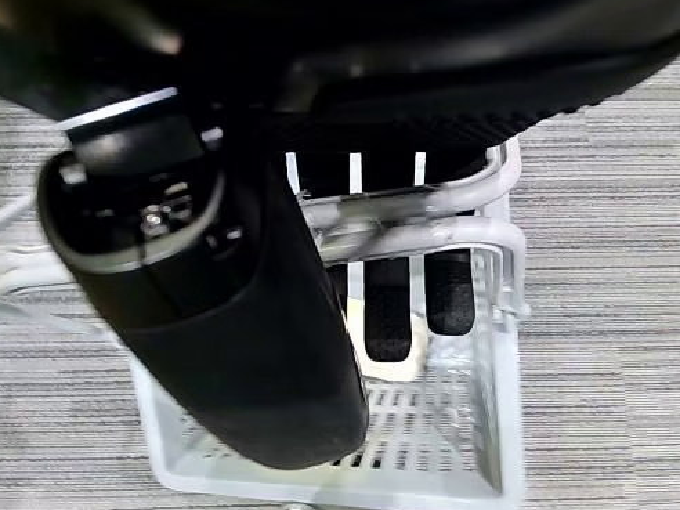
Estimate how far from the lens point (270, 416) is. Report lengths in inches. approximately 2.6 inches
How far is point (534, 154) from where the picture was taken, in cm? approximately 65.6 centimeters
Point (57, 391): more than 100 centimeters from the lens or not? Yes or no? no
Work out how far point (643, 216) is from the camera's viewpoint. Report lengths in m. approximately 0.627 meters
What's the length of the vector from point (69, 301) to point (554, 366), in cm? approximately 70.0 centimeters
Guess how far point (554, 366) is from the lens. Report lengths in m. approximately 0.572 meters
